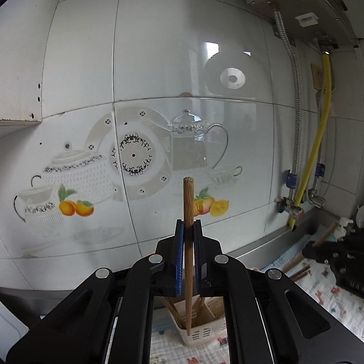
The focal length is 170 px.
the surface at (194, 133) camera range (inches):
11.2
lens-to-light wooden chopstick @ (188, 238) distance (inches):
4.6
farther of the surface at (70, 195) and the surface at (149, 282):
surface at (70, 195)
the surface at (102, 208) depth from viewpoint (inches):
10.5
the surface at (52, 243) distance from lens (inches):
9.7
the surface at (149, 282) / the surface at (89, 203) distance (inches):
9.3
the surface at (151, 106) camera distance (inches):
9.8
